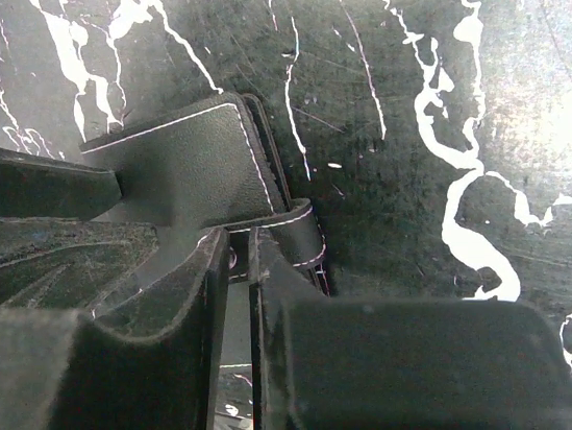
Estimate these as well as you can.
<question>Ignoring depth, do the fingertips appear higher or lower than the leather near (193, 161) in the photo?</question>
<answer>lower</answer>
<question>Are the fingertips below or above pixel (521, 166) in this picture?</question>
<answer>below</answer>
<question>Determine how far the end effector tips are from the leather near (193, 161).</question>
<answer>1.2 inches</answer>
